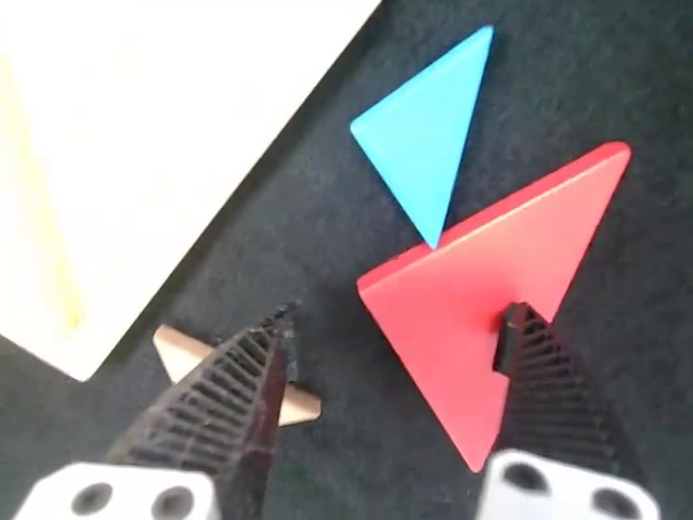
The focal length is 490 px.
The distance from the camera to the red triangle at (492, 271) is 0.121 m.
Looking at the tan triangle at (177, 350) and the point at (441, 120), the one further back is the tan triangle at (177, 350).
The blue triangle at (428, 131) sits 0.106 m from the camera.
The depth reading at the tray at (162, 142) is 0.108 m.
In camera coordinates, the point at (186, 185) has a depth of 0.112 m.
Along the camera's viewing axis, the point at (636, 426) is 0.147 m out.
